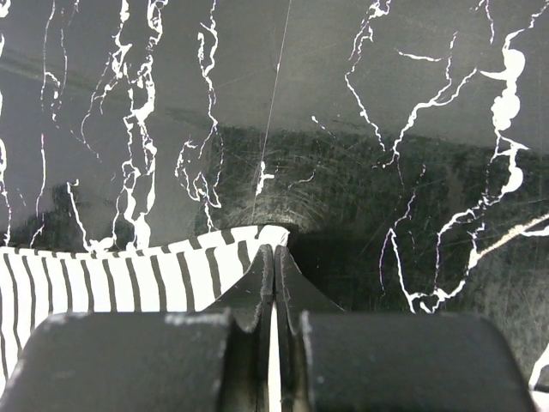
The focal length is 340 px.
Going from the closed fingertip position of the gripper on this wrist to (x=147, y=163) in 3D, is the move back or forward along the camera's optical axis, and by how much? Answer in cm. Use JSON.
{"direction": "forward", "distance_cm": 3.6}

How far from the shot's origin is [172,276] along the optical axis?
0.592 ft

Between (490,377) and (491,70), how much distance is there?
0.131 m

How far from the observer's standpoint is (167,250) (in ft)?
0.598

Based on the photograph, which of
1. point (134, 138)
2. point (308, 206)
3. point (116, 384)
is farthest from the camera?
point (134, 138)

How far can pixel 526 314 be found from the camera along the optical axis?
12.4 centimetres

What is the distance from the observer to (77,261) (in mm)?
207

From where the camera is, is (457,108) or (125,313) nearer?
(125,313)

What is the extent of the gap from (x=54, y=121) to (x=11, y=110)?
4.4 cm

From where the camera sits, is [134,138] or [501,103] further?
[134,138]

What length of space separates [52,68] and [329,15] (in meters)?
0.178

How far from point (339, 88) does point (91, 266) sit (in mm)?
175

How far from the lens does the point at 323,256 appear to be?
0.497 feet

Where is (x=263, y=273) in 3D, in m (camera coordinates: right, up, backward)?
(-0.005, -0.020, -0.108)

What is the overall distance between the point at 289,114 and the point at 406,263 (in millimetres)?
83

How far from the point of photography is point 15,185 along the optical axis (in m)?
0.229

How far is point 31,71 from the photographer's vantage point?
21.7 cm

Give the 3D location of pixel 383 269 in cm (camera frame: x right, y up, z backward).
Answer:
(4.5, -2.5, -14.2)

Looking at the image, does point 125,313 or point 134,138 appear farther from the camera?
point 134,138

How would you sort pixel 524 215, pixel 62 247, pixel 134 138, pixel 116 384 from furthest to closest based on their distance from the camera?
1. pixel 62 247
2. pixel 134 138
3. pixel 524 215
4. pixel 116 384

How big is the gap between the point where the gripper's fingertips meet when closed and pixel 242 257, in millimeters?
22

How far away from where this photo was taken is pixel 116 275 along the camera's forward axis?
19.5 cm

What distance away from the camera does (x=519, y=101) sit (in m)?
0.122

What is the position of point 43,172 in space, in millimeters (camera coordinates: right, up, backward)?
(-154, 24, -218)

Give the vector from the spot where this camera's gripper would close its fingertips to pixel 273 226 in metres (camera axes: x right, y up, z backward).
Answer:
(0.000, 0.012, -0.009)

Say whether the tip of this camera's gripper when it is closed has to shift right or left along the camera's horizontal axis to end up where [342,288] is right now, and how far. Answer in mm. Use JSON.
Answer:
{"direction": "right", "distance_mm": 30}

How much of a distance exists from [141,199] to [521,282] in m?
0.182
